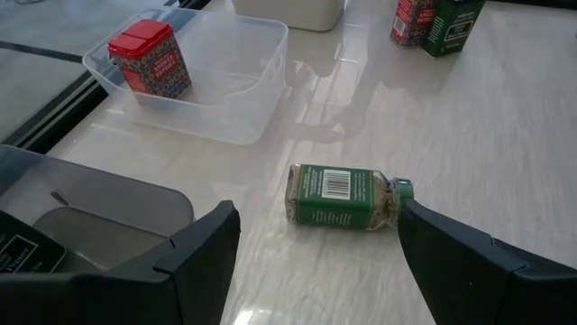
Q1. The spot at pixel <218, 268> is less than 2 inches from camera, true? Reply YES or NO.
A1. NO

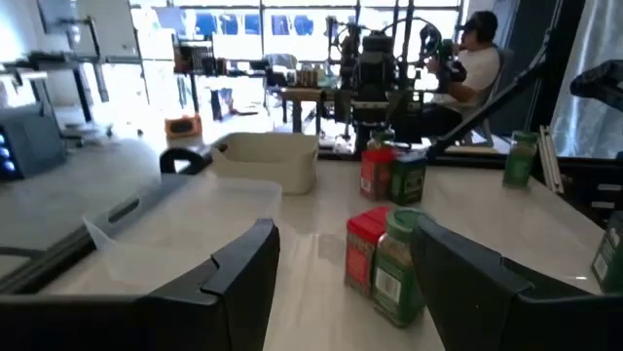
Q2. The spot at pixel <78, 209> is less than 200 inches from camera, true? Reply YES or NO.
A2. YES

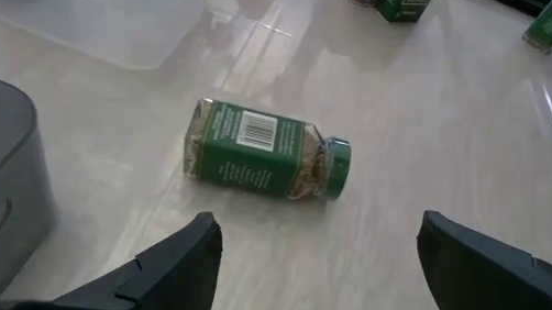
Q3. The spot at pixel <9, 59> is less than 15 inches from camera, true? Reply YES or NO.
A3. YES

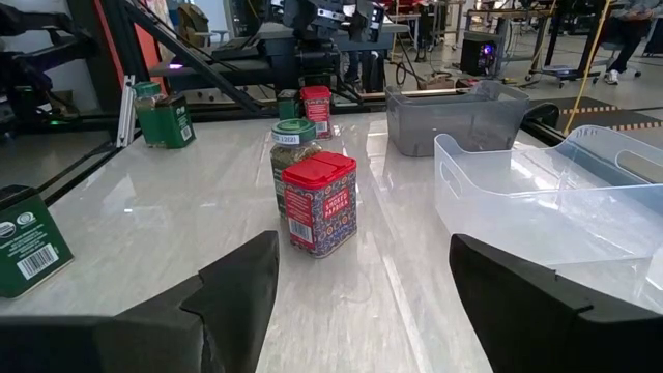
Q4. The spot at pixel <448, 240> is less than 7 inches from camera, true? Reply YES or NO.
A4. NO

